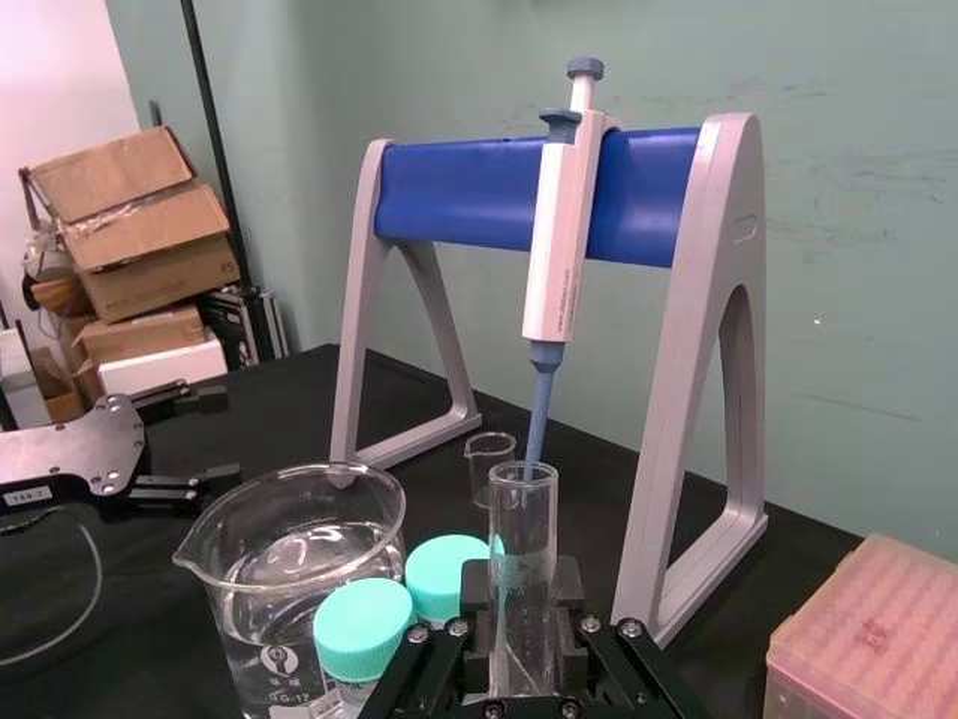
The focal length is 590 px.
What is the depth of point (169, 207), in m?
1.645
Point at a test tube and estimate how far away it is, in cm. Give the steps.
Position in the image: (524, 490)
Edges: (490, 578), (553, 578)
Span in pixels = 553 - 490 = 63 px
True span ≈ 1.6 cm
Depth = focal length * true span / span in pixels = 590 * 1.6 / 63 = 15.0 cm
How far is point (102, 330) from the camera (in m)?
1.607
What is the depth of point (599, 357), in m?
0.893
